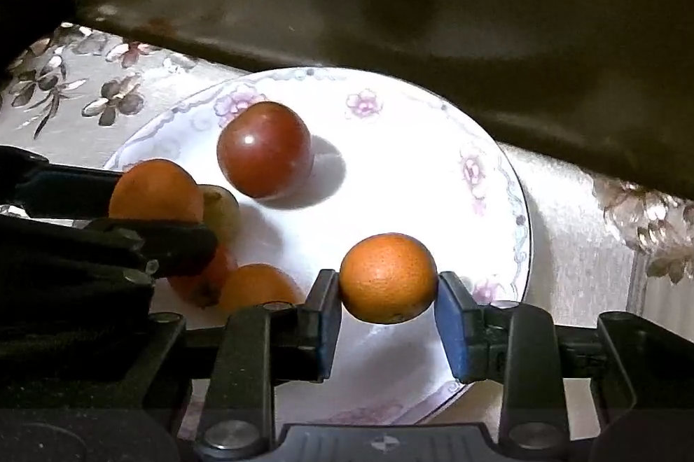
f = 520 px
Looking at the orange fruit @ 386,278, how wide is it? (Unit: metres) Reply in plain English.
The orange fruit @ 386,278 measures 0.026 m across.
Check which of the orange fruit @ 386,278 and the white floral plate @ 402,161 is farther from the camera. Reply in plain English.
Comparing how far the orange fruit @ 386,278 and the white floral plate @ 402,161 are from the camera, the farther is the white floral plate.
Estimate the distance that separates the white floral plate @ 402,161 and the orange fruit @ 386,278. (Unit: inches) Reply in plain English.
Measured in 3D, the distance from the white floral plate @ 402,161 to the orange fruit @ 386,278 is 4.2 in.
